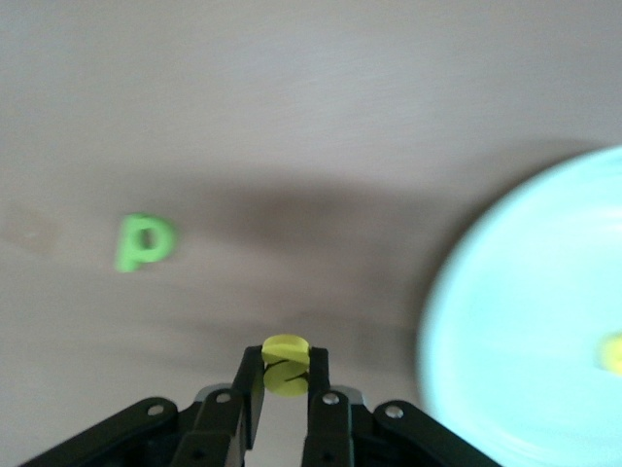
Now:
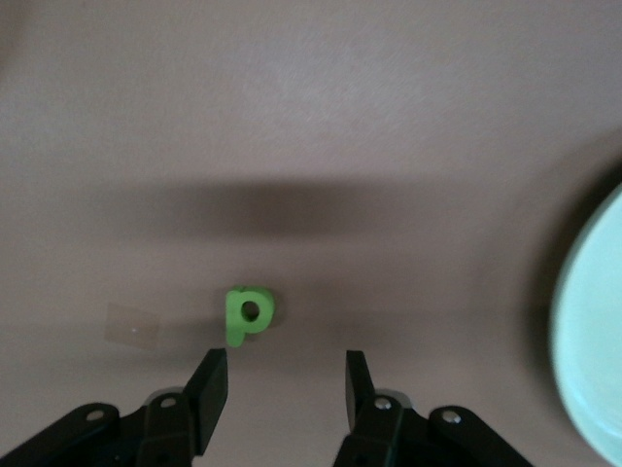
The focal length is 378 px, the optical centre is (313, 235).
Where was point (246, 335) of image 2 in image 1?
[138, 264]
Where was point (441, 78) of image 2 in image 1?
[380, 48]
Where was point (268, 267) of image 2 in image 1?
[175, 200]
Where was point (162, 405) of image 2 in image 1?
on the gripper
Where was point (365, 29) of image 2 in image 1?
out of view
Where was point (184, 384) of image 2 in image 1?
[69, 301]
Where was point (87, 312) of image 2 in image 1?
out of view
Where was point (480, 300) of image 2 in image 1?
[377, 281]
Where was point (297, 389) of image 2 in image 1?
[181, 331]
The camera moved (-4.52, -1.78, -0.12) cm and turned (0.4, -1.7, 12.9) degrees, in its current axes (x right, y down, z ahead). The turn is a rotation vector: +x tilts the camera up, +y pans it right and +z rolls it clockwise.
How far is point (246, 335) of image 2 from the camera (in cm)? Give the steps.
Same point in image 1: (138, 264)
Lens distortion: small
With the camera's turn undone = (138, 264) rotated by (-0.4, 1.7, -12.9) degrees = (162, 303)
Shift in x = 162 - 246 = -84 px
Pixels from centre = 162 - 313 = -151 px
Depth = (focal length * move right - pixels from centre * move ahead) / shift = (378 * (-4.52) - (-151) * (-0.12)) / (-84) = (-1708.56 - 18.12) / (-84) = -1726.68 / (-84) = 20.6 cm
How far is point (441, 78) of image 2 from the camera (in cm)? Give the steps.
Same point in image 1: (380, 48)
Lens distortion: small
With the camera's turn undone = (380, 48) rotated by (-0.4, 1.7, -12.9) degrees = (348, 39)
Shift in x = 348 - 441 = -93 px
Pixels from centre = 348 - 313 = 35 px
Depth = (focal length * move right - pixels from centre * move ahead) / shift = (378 * (-4.52) - 35 * (-0.12)) / (-93) = (-1708.56 - (-4.2)) / (-93) = -1704.36 / (-93) = 18.3 cm
